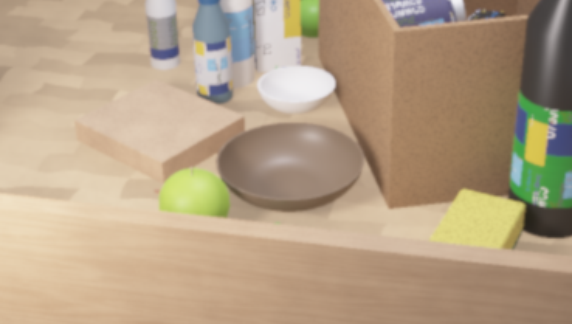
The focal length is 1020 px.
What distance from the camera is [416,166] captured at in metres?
1.140

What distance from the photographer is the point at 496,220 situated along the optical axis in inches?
42.26

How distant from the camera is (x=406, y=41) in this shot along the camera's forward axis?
3.466ft

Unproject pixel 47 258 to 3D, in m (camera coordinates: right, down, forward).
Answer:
(-0.202, 0.082, 0.858)

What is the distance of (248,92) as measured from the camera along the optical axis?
1.414m

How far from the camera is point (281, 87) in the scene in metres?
1.398

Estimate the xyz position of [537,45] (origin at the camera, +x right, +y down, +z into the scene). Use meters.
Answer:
(0.246, -0.114, 1.015)

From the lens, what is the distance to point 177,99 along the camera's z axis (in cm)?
133.2

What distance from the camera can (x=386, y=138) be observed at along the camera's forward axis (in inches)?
44.68

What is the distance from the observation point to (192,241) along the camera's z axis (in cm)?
81.4

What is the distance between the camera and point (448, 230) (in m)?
1.061

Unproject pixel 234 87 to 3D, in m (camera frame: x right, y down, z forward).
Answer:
(-0.072, -0.104, 1.424)
